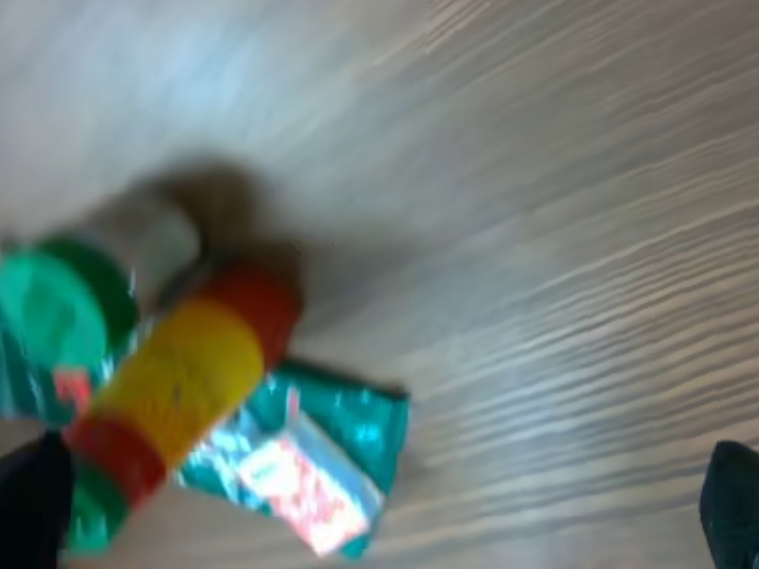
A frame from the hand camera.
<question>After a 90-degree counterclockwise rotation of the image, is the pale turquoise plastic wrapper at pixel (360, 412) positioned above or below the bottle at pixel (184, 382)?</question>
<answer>above</answer>
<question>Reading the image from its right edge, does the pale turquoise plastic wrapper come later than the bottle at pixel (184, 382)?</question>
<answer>no</answer>
